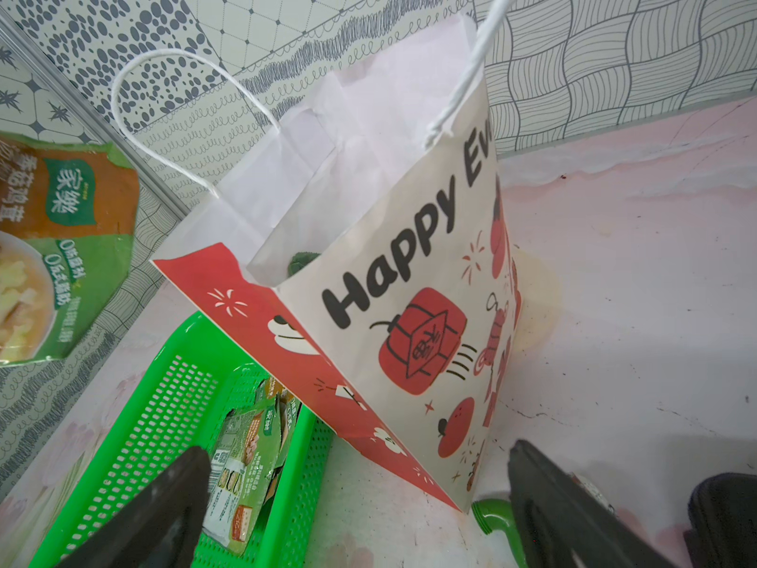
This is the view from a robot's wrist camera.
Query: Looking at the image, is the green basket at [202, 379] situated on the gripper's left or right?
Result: Left.
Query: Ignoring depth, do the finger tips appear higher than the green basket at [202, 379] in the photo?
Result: No.
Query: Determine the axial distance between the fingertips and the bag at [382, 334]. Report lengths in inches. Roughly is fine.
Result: ~2 in.
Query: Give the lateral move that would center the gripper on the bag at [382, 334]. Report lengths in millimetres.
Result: Right: 11 mm.
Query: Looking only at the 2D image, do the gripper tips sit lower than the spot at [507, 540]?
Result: No.
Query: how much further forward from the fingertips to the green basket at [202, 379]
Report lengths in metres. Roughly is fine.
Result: ~0.27 m.
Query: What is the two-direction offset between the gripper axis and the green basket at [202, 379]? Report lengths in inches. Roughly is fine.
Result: Left: 8 in and down: 9 in.
